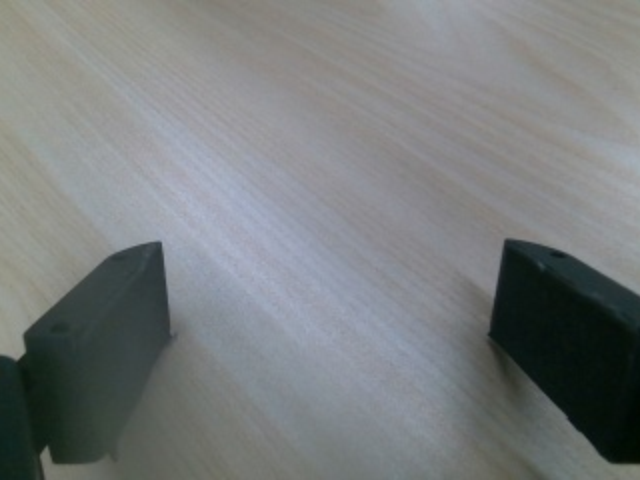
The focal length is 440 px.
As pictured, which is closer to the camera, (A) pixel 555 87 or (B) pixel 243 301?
(B) pixel 243 301

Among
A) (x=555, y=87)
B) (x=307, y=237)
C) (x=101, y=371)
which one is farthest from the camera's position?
(x=555, y=87)

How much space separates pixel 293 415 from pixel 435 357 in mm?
35

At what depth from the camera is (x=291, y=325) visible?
10.3 centimetres

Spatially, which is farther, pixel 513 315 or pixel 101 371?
pixel 513 315

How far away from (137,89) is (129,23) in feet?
0.117

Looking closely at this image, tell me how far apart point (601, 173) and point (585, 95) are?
3.2 cm

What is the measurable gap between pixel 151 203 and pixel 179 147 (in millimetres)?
21

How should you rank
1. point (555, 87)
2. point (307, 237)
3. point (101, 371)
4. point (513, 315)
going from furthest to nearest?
point (555, 87) → point (307, 237) → point (513, 315) → point (101, 371)

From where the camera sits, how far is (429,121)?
13.7cm

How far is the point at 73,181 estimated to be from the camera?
0.119 meters

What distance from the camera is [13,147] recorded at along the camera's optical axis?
12.4 centimetres

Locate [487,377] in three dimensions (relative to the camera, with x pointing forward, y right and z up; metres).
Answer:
(0.100, 0.037, -0.031)

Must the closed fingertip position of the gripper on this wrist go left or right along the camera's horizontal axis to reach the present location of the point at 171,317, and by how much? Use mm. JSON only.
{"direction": "left", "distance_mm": 37}

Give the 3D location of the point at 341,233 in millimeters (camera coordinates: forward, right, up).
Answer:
(116, 5, 2)

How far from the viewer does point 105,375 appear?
0.063 meters

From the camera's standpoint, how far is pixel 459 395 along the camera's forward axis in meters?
0.097

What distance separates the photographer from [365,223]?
117 mm

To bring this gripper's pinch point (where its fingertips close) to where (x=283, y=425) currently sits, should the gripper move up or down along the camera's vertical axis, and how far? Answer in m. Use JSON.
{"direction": "down", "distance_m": 0.033}

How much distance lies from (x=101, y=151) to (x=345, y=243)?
7.7cm

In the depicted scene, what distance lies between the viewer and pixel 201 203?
0.118 m

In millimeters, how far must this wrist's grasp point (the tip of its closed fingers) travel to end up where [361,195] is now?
23

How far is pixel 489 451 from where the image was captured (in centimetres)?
9.2

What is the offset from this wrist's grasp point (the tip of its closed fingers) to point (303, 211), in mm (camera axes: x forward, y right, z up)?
(6, -6, 14)

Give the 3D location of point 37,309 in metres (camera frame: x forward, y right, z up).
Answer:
(0.101, -0.069, -0.017)

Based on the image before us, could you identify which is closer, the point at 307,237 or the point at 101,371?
the point at 101,371
